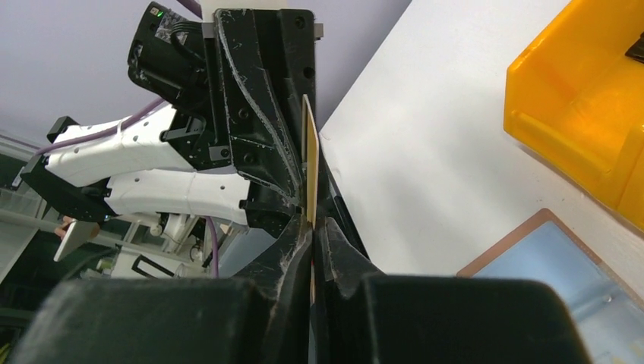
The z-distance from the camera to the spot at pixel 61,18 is 54.6 centimetres.
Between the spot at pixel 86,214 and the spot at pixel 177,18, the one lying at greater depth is the spot at pixel 86,214.
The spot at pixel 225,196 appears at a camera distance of 46.2 centimetres.
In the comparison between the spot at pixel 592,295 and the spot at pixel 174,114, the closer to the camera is the spot at pixel 592,295.
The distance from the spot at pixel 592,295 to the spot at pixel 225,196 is 40.5 centimetres.
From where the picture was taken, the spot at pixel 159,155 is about 36.1 centimetres away.
